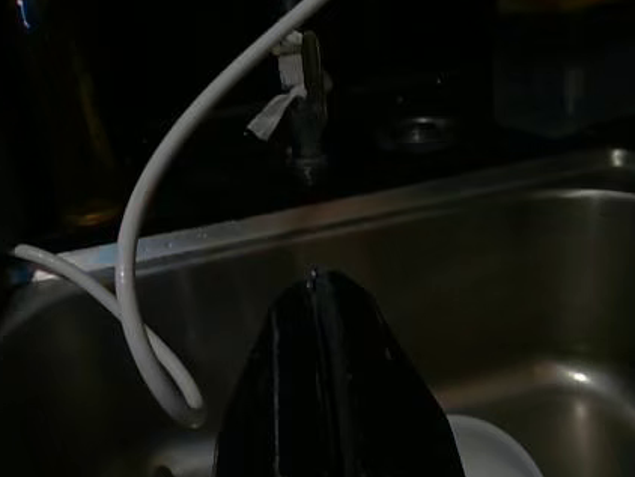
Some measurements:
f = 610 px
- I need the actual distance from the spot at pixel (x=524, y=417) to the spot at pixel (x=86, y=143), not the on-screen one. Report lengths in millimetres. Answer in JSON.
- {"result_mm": 409}
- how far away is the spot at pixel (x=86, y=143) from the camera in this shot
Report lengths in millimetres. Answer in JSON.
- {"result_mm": 438}
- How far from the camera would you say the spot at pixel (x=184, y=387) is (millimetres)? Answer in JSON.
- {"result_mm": 360}
